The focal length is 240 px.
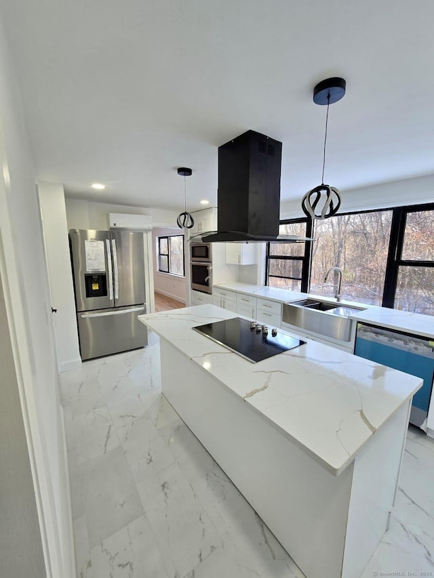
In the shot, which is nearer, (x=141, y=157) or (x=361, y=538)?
(x=361, y=538)

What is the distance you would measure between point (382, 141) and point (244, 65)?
1.28 meters

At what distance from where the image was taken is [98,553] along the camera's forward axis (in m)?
1.22

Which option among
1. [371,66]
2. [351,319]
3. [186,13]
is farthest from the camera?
[351,319]

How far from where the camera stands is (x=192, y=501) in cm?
146

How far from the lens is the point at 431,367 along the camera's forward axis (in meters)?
1.95

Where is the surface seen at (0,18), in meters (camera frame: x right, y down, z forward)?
(-0.71, -0.89, 0.78)

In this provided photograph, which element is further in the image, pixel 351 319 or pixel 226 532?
pixel 351 319

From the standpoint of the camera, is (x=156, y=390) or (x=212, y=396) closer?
(x=212, y=396)

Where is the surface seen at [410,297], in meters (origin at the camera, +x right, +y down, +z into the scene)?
(2.18, 0.09, 2.68)

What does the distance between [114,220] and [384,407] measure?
13.0ft

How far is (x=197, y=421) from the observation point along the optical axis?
192 centimetres

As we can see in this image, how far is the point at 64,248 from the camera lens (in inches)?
112

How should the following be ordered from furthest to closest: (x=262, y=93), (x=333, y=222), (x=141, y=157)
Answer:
(x=333, y=222) → (x=141, y=157) → (x=262, y=93)

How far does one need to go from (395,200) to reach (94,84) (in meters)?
2.99

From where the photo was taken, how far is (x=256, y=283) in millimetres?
4328

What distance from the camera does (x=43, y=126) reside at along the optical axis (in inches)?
60.2

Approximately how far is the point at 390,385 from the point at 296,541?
901 mm

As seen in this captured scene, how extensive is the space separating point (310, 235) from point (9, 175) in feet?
12.1

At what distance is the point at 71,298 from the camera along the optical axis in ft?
9.85

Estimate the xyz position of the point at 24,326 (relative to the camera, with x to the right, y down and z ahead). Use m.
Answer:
(-0.38, 0.07, 0.47)

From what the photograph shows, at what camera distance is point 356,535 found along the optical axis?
1.04m

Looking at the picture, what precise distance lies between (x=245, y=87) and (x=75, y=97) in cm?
89
